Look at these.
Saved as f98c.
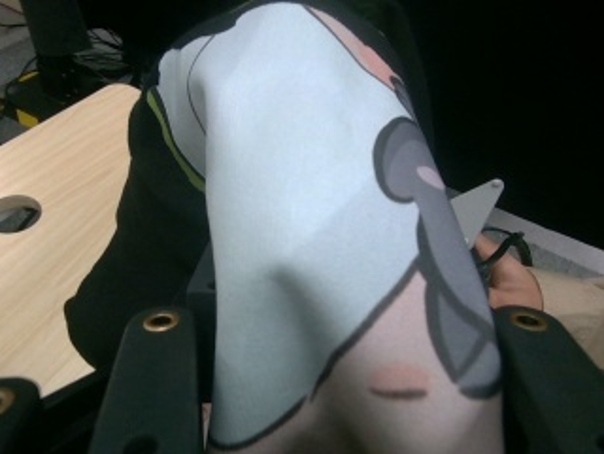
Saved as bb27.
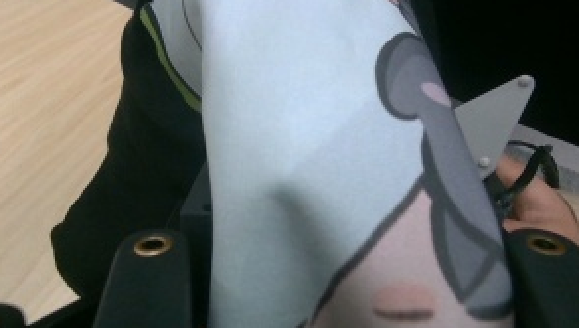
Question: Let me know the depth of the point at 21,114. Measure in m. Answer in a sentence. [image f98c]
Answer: The range from the camera to the point at 21,114 is 1.3 metres.

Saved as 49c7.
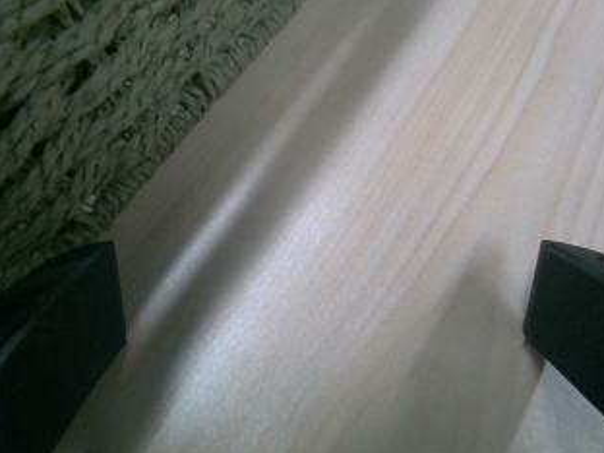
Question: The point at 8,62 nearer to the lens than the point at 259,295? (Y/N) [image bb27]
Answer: N

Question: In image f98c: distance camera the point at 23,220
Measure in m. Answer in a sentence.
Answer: The distance from the camera to the point at 23,220 is 0.4 metres.

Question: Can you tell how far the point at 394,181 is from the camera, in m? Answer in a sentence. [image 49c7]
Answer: Along the camera's viewing axis, the point at 394,181 is 0.1 metres out.

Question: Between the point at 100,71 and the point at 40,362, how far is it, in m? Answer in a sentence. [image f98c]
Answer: The distance separating the point at 40,362 and the point at 100,71 is roughly 1.5 metres.

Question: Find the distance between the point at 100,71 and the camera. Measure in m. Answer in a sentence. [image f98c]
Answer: Measured from the camera, the point at 100,71 is 1.5 metres away.

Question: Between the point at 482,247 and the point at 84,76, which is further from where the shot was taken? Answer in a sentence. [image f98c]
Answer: In terms of distance to the camera, between the point at 84,76 and the point at 482,247 the larger belongs to the point at 84,76.

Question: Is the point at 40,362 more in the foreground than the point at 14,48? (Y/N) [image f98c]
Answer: Y

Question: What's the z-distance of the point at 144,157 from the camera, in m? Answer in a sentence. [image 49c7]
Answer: The point at 144,157 has a depth from the camera of 0.1 metres.

